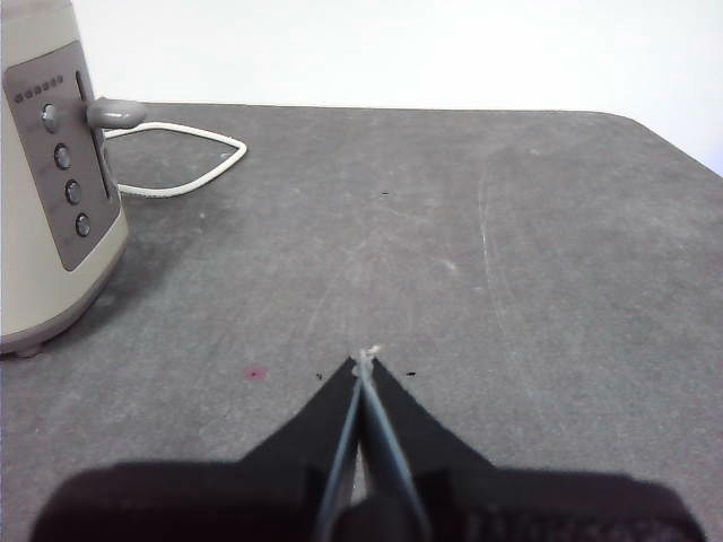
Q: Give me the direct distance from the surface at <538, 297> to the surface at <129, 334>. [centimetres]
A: About 27.2 cm
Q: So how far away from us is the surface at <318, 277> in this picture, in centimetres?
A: About 37.3 cm
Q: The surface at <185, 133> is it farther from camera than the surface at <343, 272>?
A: Yes
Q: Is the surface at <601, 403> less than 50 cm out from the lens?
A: Yes
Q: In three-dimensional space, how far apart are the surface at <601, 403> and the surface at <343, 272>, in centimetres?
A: About 19.1 cm
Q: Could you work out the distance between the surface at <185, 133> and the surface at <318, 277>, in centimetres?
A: About 34.6 cm
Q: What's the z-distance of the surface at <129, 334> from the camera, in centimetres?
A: About 31.4 cm
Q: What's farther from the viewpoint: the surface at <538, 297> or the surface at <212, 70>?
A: The surface at <212, 70>
